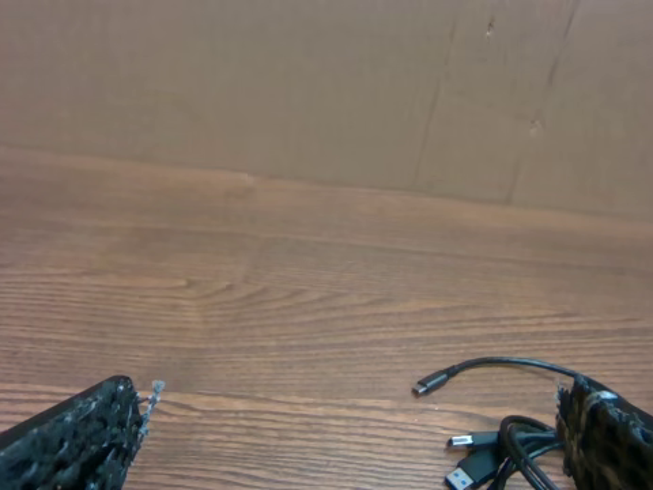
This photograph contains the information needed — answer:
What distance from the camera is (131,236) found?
448 mm

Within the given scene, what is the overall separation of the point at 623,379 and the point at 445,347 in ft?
0.492

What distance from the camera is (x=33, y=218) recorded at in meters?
0.456

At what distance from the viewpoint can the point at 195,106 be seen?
1.892 ft

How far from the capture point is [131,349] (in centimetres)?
32.2

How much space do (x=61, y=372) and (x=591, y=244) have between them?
583 millimetres

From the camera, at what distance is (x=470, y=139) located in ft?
1.954

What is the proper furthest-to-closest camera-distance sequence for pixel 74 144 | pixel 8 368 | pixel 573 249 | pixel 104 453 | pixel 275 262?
1. pixel 74 144
2. pixel 573 249
3. pixel 275 262
4. pixel 8 368
5. pixel 104 453

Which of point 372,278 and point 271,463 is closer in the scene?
point 271,463

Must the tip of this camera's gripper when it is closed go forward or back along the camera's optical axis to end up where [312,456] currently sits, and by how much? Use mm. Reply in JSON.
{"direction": "forward", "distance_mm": 168}

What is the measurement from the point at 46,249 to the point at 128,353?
16.3 centimetres

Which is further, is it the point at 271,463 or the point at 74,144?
the point at 74,144

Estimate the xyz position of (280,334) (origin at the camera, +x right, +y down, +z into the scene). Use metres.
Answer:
(-0.035, 0.070, 0.351)

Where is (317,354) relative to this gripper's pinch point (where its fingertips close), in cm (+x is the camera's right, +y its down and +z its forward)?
(-1.2, 4.9, 24.1)

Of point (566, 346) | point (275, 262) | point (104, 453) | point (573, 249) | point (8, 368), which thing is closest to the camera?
point (104, 453)

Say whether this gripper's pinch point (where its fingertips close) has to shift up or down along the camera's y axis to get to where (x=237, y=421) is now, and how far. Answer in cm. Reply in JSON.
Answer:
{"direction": "down", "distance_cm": 7.6}

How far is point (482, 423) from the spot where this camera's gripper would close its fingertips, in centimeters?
24.1

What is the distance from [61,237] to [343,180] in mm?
345

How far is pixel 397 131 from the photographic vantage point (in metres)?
0.591

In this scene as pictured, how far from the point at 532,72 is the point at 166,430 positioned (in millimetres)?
567

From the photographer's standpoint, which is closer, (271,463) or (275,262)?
(271,463)

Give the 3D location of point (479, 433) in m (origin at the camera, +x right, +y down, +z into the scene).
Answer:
(0.099, 0.122, 0.279)

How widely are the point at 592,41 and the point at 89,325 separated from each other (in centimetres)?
63.1

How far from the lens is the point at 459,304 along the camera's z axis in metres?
0.409

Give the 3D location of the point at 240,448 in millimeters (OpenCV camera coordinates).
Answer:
(-50, 120, 264)

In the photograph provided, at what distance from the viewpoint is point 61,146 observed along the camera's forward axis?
603 millimetres

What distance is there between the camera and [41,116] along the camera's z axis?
1.917 ft
